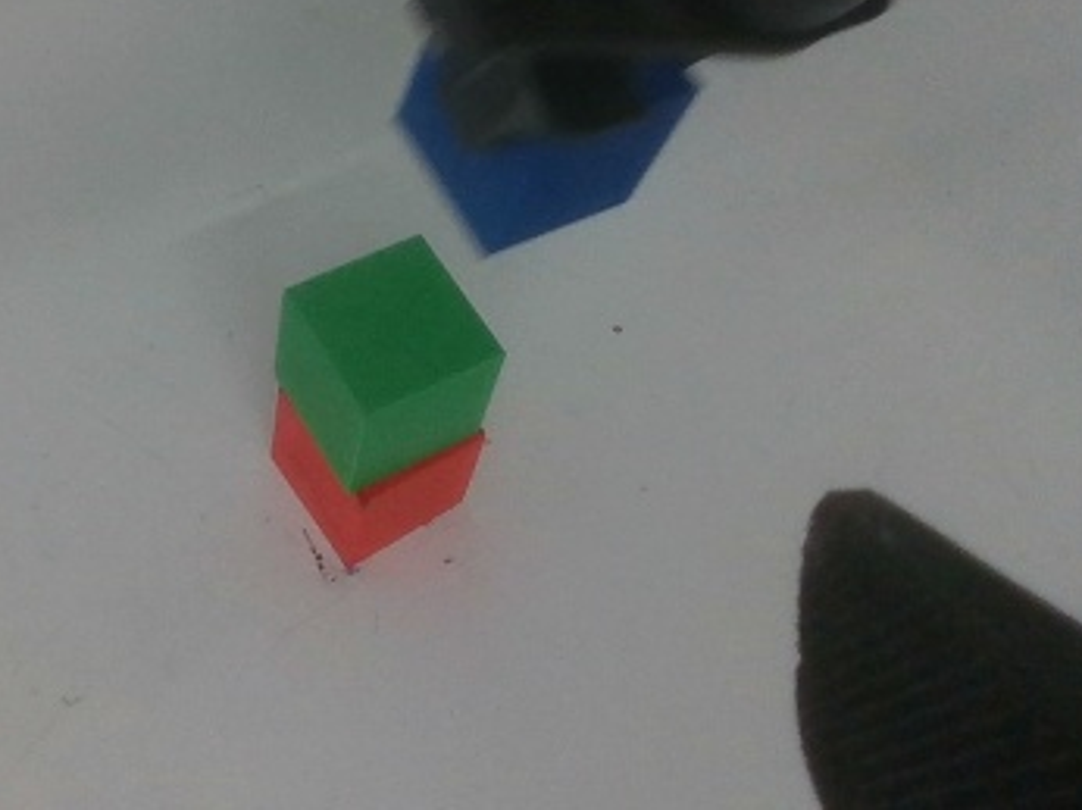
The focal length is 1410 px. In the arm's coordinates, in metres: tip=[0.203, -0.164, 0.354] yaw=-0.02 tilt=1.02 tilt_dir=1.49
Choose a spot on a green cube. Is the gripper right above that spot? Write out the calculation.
Green cube: at (392, 358)
Spot straight below the gripper: below the image
Gap right in the image ≈ 0.038 m
Gap up in the image ≈ 0.174 m
Image right, in the arm's axes = (cos(yaw), sin(yaw)) = (cos(-0.02), sin(-0.02)) = (1.000, -0.020)
Image up, in the arm's axes = (-sin(yaw), cos(yaw)) = (0.020, 1.000)
Move = gap right × image right + gap up × image up = 0.038 × (1.000, -0.020) + 0.174 × (0.020, 1.000) = (0.041, 0.173) m
Target = tip + move = (0.203, -0.164) + (0.041, 0.173) = (0.244, 0.009) m
Distance to move = √(0.041² + 0.173²) = 0.178 m
Lined up (within 0.02 m)? 0.178 ≥ 0.02, so no
